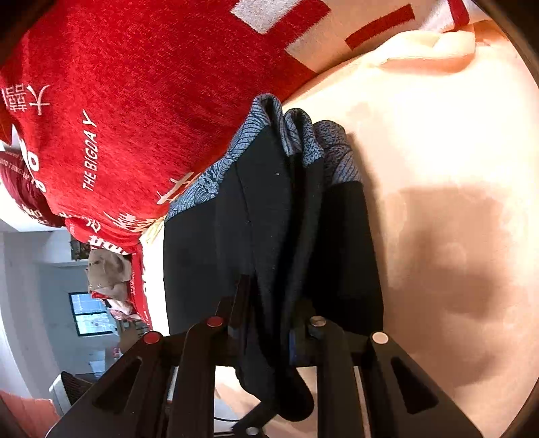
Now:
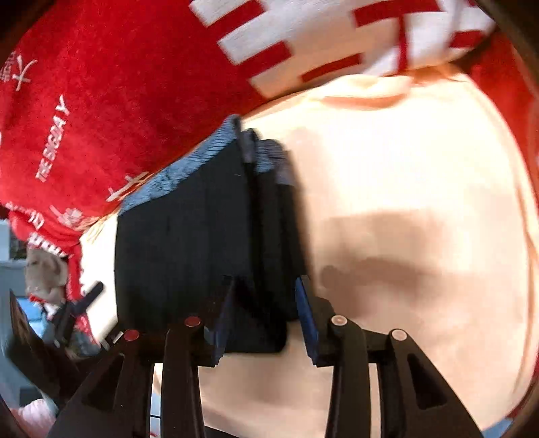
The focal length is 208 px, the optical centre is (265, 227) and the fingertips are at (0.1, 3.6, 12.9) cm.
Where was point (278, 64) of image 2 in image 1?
[313, 26]
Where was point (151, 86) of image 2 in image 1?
[169, 80]
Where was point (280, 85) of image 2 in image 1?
[325, 53]
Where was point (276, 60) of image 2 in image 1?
[309, 22]
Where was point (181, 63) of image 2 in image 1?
[195, 47]
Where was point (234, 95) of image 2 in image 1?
[272, 73]
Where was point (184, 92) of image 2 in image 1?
[210, 79]
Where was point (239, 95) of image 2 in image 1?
[277, 71]
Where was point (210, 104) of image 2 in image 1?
[245, 88]
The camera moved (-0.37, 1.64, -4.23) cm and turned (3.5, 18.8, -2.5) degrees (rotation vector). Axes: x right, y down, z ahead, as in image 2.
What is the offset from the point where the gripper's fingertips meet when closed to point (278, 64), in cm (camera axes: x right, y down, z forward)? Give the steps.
In image 1: (313, 26)
Lens distortion: too large to triangulate
Depth by eye ≈ 15.0 cm
Right of the camera ≈ 1.2 cm
Down from the camera ≈ -15.3 cm
From the fingertips = (right, down, depth) − fingertips = (1.2, -15.3, 15.0) − (0.1, 3.6, 12.9) = (1.1, -18.9, 2.1) cm
Between the fingers? no
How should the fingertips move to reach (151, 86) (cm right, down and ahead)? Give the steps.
In image 1: (169, 80)
Lens distortion: too large to triangulate
Depth by eye ≈ 15.4 cm
Right of the camera ≈ -11.8 cm
Down from the camera ≈ -14.6 cm
From the fingertips = (right, down, depth) − fingertips = (-11.8, -14.6, 15.4) − (0.1, 3.6, 12.9) = (-11.9, -18.2, 2.5) cm
Between the fingers? no
